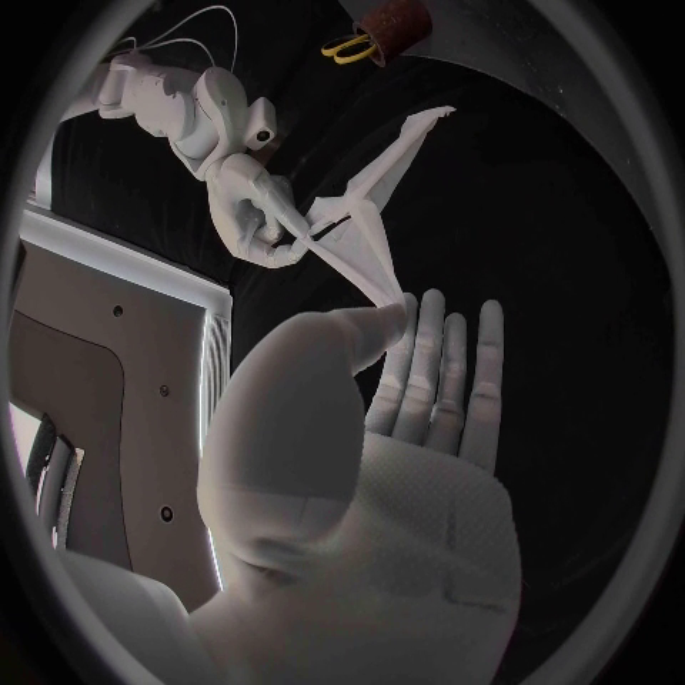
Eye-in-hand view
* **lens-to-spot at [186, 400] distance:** 101 centimeters
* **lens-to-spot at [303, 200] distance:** 95 centimeters
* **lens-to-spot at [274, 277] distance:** 102 centimeters
